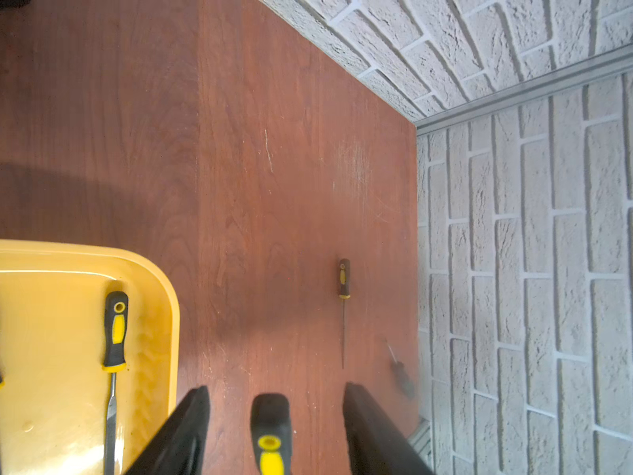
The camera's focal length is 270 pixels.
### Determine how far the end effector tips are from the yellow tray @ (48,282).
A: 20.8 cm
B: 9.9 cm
A

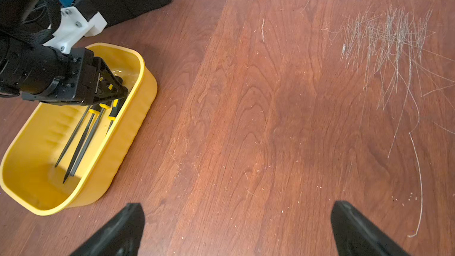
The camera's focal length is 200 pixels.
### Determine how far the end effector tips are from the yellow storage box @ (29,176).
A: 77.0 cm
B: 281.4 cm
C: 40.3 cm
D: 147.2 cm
C

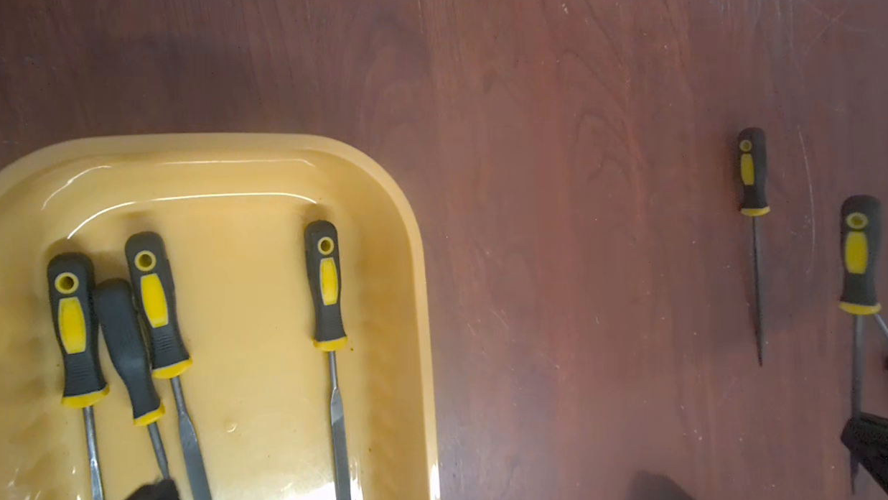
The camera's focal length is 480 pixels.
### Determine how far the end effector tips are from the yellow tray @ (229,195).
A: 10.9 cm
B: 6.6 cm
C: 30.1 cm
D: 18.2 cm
D

